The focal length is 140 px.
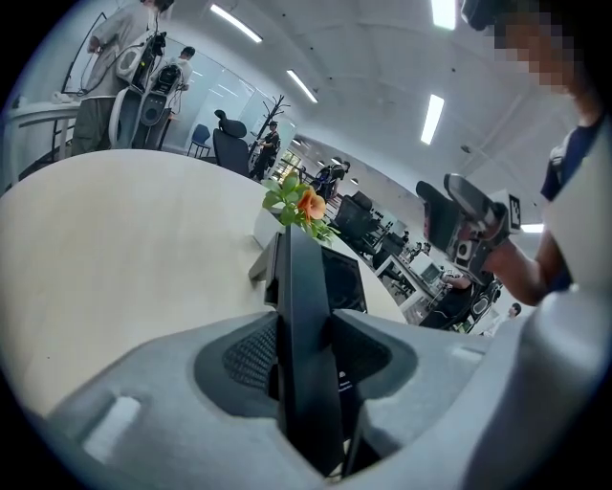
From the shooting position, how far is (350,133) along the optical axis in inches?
148.53

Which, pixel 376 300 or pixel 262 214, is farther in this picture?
pixel 376 300

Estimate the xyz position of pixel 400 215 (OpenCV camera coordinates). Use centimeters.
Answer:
(281.8, -79.0, 384.5)

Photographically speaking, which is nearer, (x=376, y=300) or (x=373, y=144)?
(x=376, y=300)

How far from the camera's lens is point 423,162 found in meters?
2.909

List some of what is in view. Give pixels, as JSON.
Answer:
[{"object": "black handset", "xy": [307, 325]}]

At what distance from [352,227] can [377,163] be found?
286.3 cm

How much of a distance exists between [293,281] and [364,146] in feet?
15.964

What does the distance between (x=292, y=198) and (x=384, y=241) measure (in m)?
2.931

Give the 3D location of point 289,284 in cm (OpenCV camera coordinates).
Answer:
(-1.1, 2.9, 9.5)

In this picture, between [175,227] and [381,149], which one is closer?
[175,227]

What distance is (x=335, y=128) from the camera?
3.976m

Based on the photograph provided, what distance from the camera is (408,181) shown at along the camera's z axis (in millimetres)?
3190

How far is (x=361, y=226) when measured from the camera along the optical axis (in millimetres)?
2036

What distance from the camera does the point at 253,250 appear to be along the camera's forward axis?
25.6cm

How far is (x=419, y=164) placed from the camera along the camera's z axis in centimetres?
297.3

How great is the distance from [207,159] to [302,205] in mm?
1584

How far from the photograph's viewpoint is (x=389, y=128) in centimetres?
317.4
